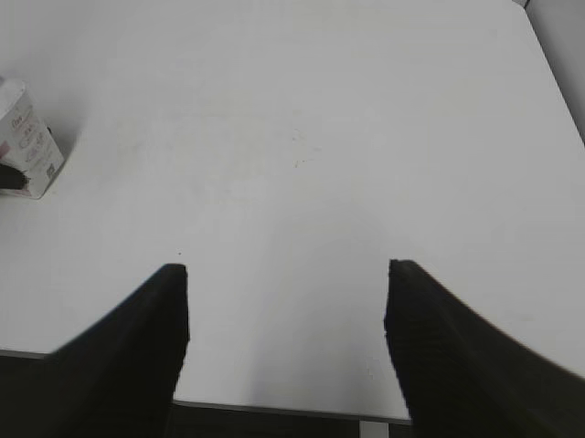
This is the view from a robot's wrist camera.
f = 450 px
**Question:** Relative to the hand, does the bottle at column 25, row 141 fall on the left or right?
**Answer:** Left.

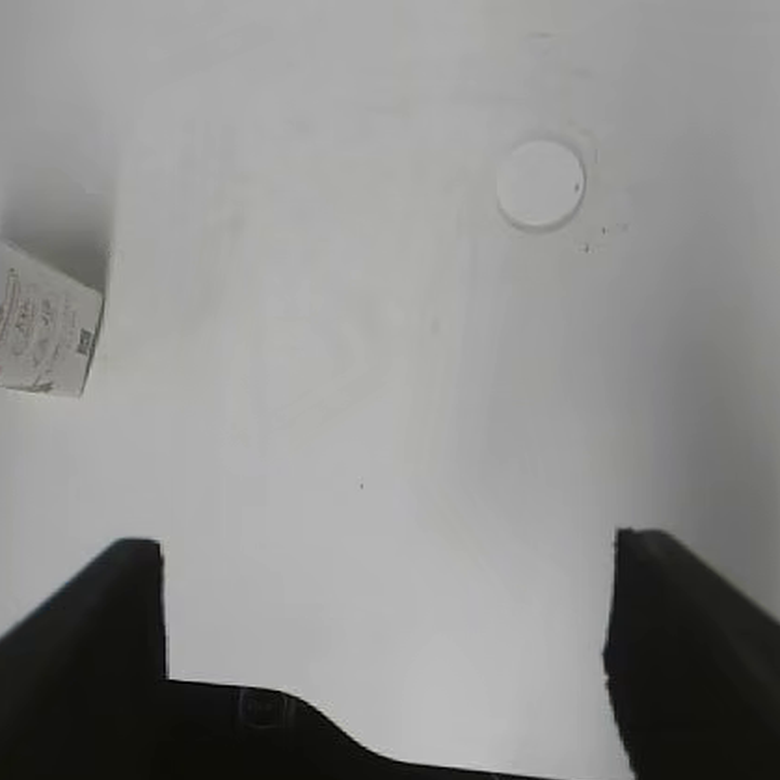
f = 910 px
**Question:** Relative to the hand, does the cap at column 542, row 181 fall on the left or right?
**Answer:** Right.

